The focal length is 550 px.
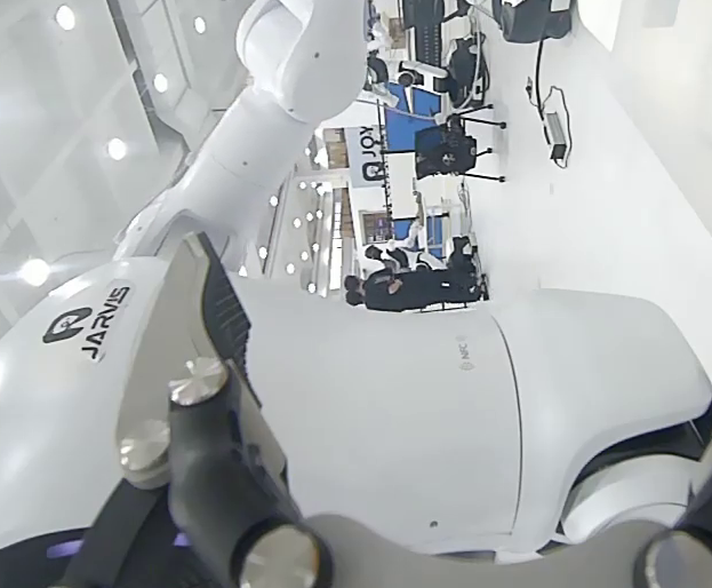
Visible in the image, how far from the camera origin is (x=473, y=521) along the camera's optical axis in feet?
1.554

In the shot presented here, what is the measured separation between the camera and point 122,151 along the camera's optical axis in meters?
5.924

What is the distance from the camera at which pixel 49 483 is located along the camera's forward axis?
38.7cm

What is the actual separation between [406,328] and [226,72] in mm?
7560

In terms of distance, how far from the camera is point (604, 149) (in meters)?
2.039

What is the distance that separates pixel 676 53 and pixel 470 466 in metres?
0.403

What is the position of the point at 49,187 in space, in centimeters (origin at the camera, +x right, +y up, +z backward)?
(-259.6, 92.5, -512.1)

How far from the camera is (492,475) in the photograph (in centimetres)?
46.8

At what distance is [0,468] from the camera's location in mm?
401

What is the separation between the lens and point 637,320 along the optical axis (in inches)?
20.24

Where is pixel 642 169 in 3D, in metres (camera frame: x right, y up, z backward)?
(1.032, 0.428, -1.755)

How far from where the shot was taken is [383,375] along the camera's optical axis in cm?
48.6

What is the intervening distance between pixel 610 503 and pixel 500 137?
3207 millimetres

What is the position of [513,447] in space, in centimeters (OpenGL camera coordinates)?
(13.7, -13.0, -46.7)

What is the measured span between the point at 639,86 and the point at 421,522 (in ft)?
1.367

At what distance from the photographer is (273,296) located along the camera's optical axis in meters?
0.540

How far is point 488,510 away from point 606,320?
206 mm

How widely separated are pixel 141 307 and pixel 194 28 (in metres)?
7.376
